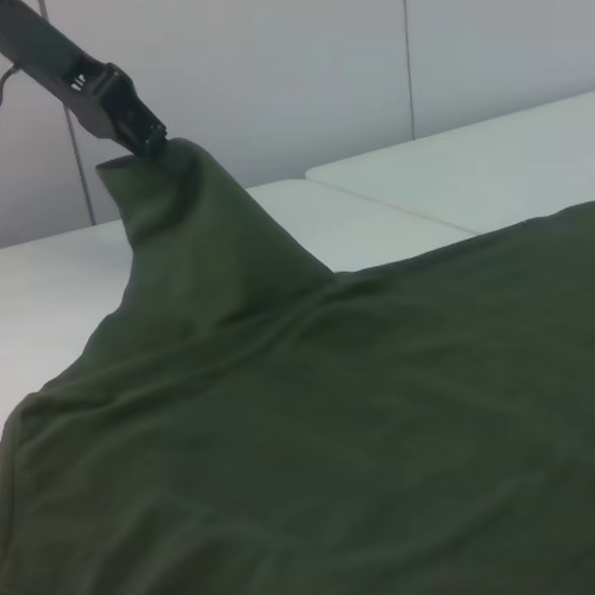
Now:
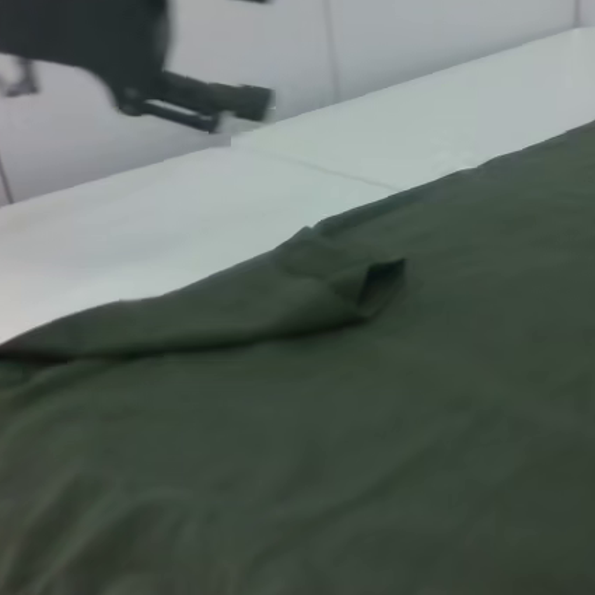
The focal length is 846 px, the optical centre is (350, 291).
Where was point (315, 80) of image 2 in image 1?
[392, 117]
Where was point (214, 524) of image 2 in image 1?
[286, 564]
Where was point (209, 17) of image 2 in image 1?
[294, 52]
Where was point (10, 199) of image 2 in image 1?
[92, 220]
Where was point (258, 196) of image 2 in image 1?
[333, 231]
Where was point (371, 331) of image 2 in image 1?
[444, 377]
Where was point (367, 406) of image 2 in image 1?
[439, 455]
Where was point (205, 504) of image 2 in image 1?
[277, 543]
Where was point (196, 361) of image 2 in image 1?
[270, 396]
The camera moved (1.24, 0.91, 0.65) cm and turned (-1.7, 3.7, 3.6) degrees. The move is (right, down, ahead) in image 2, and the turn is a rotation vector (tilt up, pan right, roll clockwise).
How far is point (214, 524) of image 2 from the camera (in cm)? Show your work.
Match in image 1: (286, 564)
Lens distortion: small
Corrected for the turn = (286, 564) rotated by (1.7, -3.7, -3.6) degrees = (248, 543)
Shift in x = 248 - 214 = 34 px
Pixels from centre = 248 - 350 = -102 px
Depth = (focal length × move right - pixels from centre × move ahead) / shift = (846 × 1.24 - (-102) × 0.65) / 34 = (1049.04 - (-66.3)) / 34 = 1115.34 / 34 = 32.8 cm
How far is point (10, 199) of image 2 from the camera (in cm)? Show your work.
Match in image 1: (92, 220)
Lens distortion: small
Corrected for the turn = (92, 220) rotated by (1.7, -3.7, -3.6) degrees = (25, 211)
Shift in x = 25 - 10 = 15 px
Pixels from centre = 25 - 350 = -325 px
Depth = (focal length × move right - pixels from centre × move ahead) / shift = (846 × 1.24 - (-325) × 0.65) / 15 = (1049.04 - (-211.25)) / 15 = 1260.29 / 15 = 84.0 cm
